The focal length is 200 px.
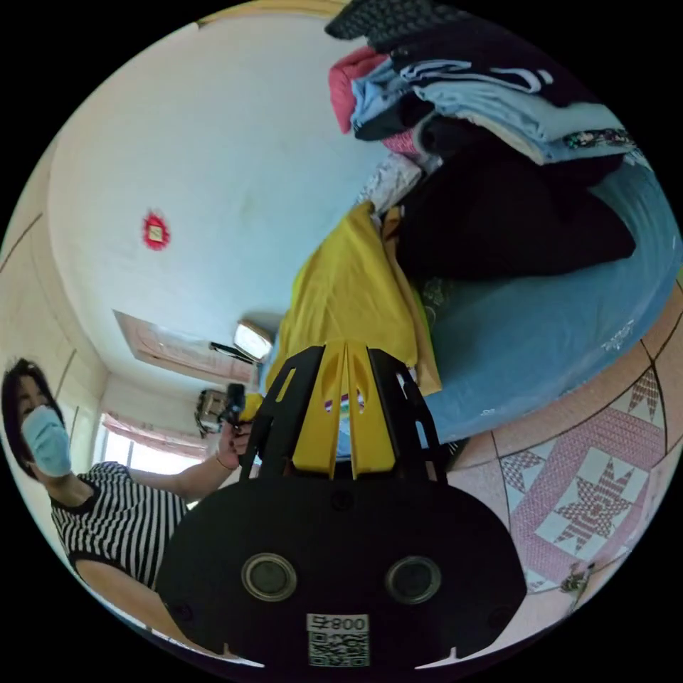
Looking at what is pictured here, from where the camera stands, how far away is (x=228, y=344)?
2.23 metres

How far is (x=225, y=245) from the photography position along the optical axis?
3.966 ft

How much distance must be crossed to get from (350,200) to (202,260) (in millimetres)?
1211

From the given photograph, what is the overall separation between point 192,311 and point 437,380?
2289 millimetres

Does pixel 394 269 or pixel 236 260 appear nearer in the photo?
pixel 394 269

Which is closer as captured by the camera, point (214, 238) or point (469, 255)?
point (469, 255)

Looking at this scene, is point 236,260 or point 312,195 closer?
point 312,195

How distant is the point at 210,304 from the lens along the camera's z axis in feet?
5.49

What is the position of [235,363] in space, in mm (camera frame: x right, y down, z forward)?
(-1636, 225, 2758)

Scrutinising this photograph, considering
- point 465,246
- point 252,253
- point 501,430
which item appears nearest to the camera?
point 465,246

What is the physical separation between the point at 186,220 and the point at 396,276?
5.124ft

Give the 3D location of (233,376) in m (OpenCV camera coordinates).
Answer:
(-1.915, 0.476, 3.118)

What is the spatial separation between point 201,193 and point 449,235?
1466 mm

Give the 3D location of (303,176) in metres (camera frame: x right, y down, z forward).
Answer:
(-0.231, -0.962, 0.871)

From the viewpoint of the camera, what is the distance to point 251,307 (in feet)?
5.76

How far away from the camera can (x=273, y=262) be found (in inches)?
54.15

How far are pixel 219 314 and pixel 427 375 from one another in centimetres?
208.0

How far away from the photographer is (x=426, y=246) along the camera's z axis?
1.035 feet

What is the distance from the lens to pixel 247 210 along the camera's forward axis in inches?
39.87

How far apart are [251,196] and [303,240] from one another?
1.513ft

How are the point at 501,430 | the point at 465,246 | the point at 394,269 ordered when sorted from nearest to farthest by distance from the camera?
the point at 465,246 → the point at 394,269 → the point at 501,430

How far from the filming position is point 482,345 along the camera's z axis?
10.75 inches

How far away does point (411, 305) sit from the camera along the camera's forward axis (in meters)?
0.33
